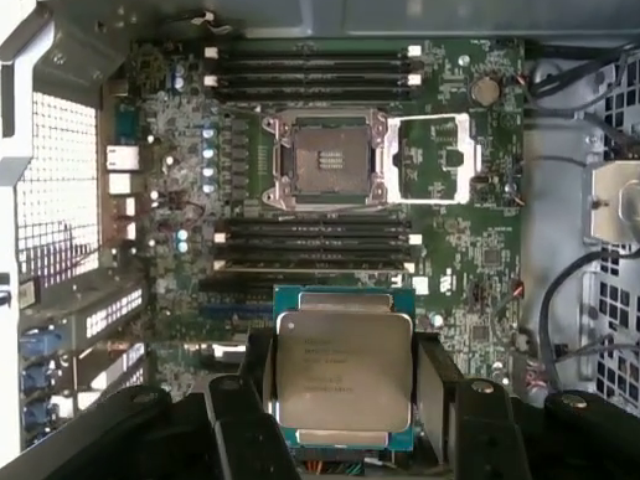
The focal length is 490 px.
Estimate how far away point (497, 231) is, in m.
0.37
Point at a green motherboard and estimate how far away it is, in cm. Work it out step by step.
Location: (334, 163)
Opposite edges: (142, 218), (521, 208)
Span in pixels = √((521 − 142)² + (218 − 208)²) = 379 px
Real span ≈ 28.8 cm
Distance from the camera = focal length × real span ÷ span in pixels = 490 × 28.8 ÷ 379 = 37.2 cm
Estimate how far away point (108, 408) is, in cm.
9.7
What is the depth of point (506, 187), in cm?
36.8
